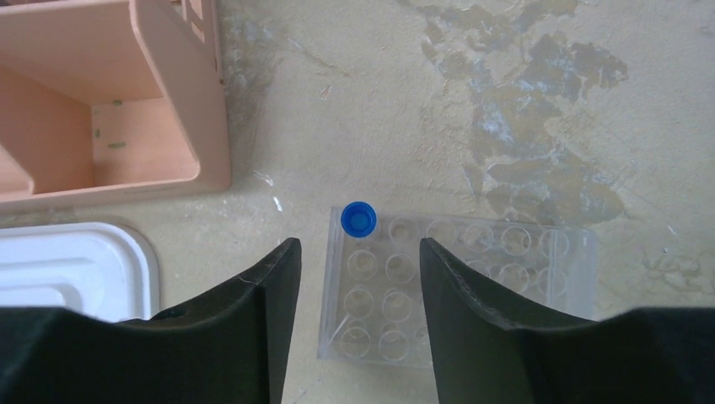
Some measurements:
* **depth at the spot at (156,62) (centimetres):** 14.4
* **depth reading for the spot at (605,167) (centimetres):** 21.8
* **the spot at (44,203) z distance from camera (centimetres):** 19.1
* **the spot at (496,259) rearward offset from the spot at (260,289) (centimetres):** 12.2
* **the spot at (44,203) → the spot at (496,259) length (centimetres):** 25.0
* **the spot at (161,162) depth (from camera) (centimetres):** 21.6
